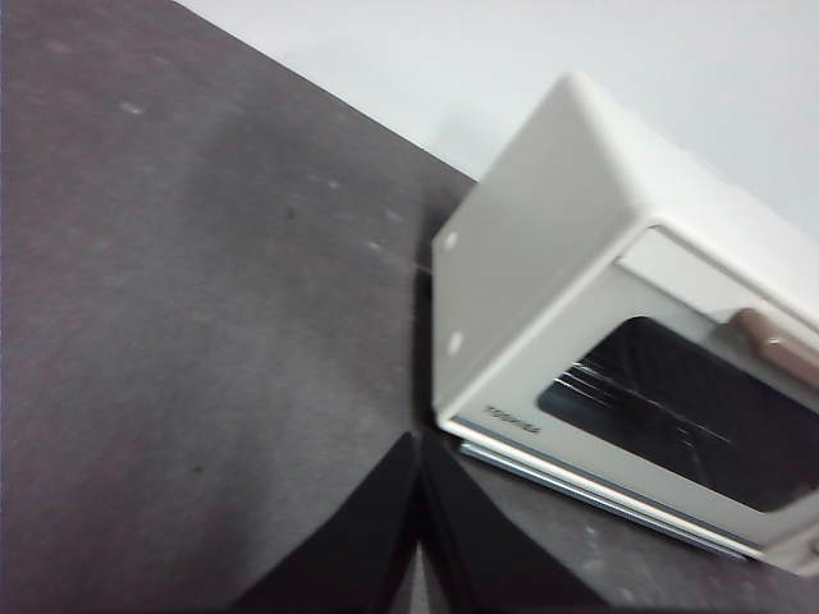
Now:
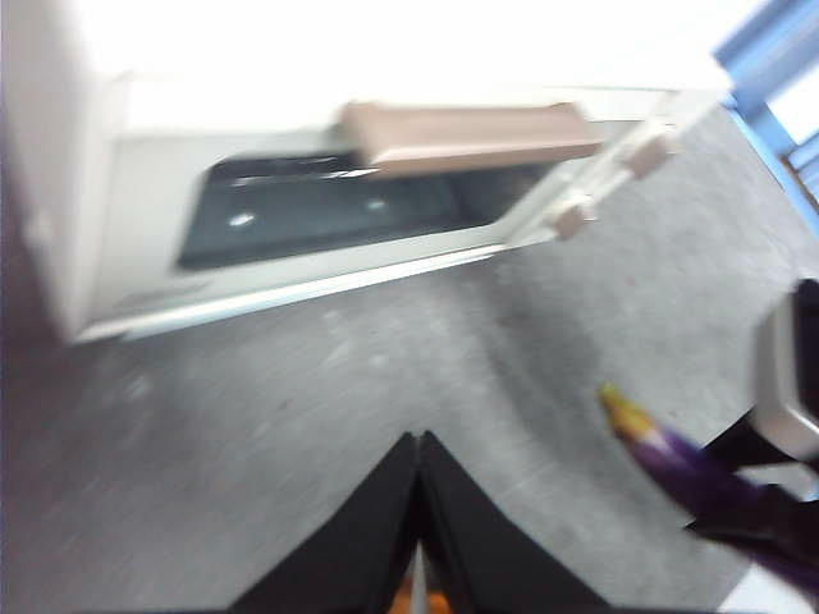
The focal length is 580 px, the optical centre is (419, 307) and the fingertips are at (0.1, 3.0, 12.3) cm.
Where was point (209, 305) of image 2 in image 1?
[523, 455]
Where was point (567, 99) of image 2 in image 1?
out of view
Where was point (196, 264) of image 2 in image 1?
[547, 405]
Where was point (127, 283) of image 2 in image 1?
[503, 395]
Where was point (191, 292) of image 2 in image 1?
[525, 431]
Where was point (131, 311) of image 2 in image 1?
[479, 425]
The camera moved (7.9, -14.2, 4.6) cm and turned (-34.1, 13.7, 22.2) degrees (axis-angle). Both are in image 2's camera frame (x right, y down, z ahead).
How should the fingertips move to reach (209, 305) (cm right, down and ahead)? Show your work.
Match in image 1: (523, 455)
Lens distortion: small
Without the rotation = (523, 455) rotated by (34.1, -13.7, -22.2) degrees = (363, 81)
Shift in y = 81 − 305 = -224 px
Pixels from centre = 81 − 307 = -226 px
Depth = (focal length × move down − pixels from centre × move ahead) ÷ shift = (580 × (-14.2) − (-226) × 4.6) ÷ (-224) = (-8236 − (-1039.6)) ÷ (-224) = -7196.4 ÷ (-224) = 32.1 cm
Right of the camera = (x − centre x) × depth ÷ focal length = (209 − 419) × 32.1 ÷ 580 = -11.6 cm
Down from the camera = (y − centre y) × depth ÷ focal length = (305 − 307) × 32.1 ÷ 580 = -0.1 cm
From the fingertips = (right, down, depth) − fingertips = (-11.6, -0.1, 32.1) − (0.1, 3.0, 12.3) = (-11.7, -3.1, 19.8) cm
Between the fingers? no
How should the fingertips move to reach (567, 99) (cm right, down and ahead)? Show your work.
Match in image 1: out of view, so can't triangulate
Depth ≈ 28.0 cm
Right of the camera = (x − centre x) × depth ÷ focal length = (567 − 419) × 28.0 ÷ 580 = 7.1 cm
Down from the camera = (y − centre y) × depth ÷ focal length = (99 − 307) × 28.0 ÷ 580 = -10.0 cm
From the fingertips = (right, down, depth) − fingertips = (7.1, -10.0, 28.0) − (0.1, 3.0, 12.3) = (7.0, -13.0, 15.7) cm
Between the fingers? no
